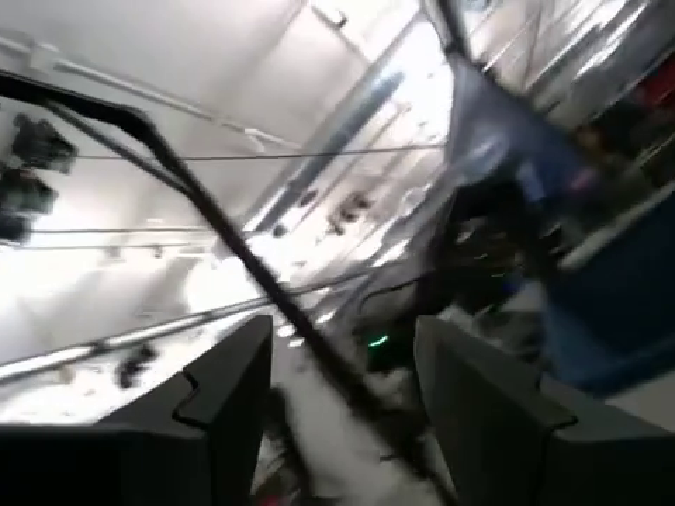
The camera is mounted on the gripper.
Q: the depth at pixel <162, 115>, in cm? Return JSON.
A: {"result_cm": 284}
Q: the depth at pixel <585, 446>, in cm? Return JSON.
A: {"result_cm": 5}
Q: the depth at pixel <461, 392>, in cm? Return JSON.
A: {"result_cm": 8}
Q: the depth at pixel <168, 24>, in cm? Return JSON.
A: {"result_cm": 239}
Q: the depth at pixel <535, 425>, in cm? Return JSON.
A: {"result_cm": 6}
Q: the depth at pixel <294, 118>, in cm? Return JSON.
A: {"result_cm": 370}
